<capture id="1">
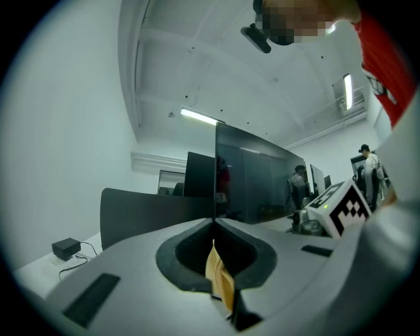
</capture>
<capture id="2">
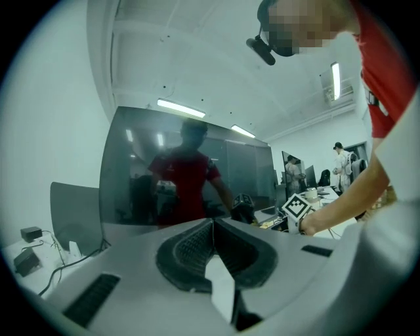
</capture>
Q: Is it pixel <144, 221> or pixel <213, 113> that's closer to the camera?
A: Pixel <144, 221>.
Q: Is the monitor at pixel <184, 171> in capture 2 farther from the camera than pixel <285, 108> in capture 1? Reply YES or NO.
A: NO.
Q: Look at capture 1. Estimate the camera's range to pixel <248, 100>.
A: 2.38 m.
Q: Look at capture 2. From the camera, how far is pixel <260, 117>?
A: 3.23 m.
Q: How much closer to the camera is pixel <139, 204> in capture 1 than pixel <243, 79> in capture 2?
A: 1.67 m.
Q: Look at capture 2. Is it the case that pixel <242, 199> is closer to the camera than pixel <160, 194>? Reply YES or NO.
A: NO.
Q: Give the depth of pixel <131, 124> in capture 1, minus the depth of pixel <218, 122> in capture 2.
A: -1.11 m.
